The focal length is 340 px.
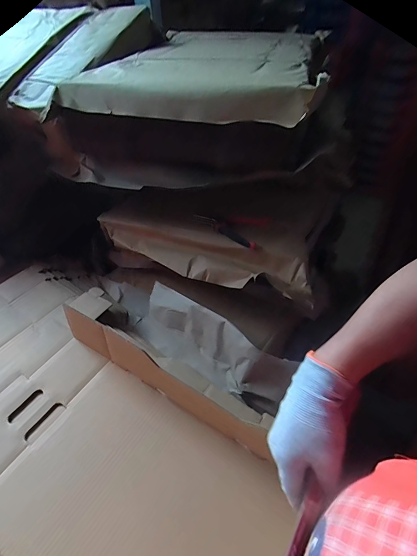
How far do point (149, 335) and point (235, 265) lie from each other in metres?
0.241

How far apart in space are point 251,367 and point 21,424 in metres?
0.388

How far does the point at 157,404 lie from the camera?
1.813ft

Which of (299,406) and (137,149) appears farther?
(137,149)

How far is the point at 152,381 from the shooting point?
55.9cm

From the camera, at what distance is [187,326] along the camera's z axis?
27.21 inches

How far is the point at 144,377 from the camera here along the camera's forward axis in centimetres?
57.0

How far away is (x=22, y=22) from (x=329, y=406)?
1.317m

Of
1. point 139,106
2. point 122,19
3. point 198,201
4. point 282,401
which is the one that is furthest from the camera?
point 122,19

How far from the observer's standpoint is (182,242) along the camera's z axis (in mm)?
773

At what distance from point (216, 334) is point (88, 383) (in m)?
0.243

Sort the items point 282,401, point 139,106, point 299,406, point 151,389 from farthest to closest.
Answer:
point 139,106 → point 151,389 → point 282,401 → point 299,406

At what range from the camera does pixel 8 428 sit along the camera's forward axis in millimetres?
532

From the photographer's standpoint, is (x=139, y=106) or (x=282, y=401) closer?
(x=282, y=401)

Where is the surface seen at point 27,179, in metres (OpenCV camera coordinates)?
(-0.513, -0.279, 0.952)

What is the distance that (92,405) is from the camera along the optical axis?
55.3cm

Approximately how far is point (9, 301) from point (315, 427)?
2.284ft

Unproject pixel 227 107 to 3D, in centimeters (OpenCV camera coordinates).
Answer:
(3.4, -30.3, 59.4)

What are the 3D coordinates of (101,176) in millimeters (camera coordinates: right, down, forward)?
(-246, -234, 773)

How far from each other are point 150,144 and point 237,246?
30.1cm

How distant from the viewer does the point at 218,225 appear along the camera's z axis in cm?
74.5

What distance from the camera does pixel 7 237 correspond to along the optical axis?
3.058ft

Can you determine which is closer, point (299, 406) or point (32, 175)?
point (299, 406)
